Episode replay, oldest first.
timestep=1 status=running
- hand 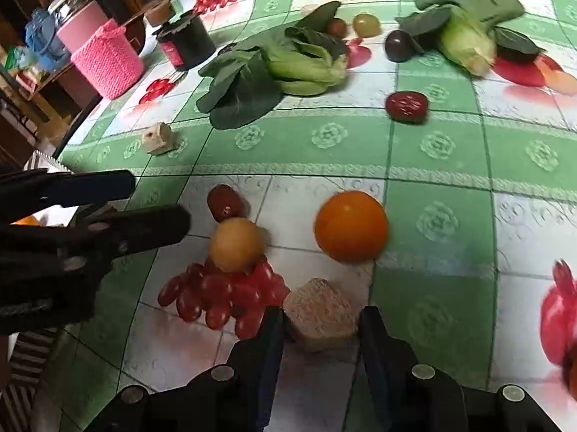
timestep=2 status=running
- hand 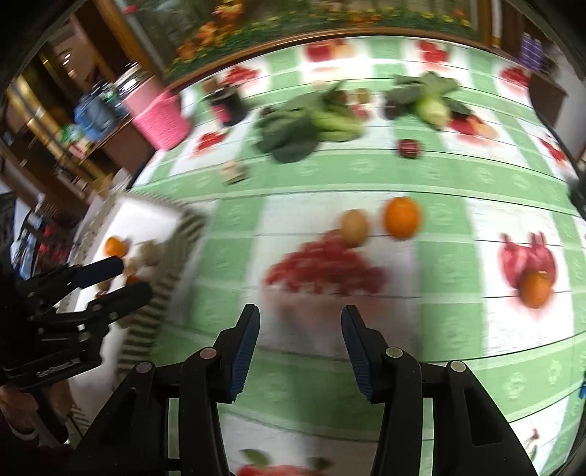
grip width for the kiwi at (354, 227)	0.023m
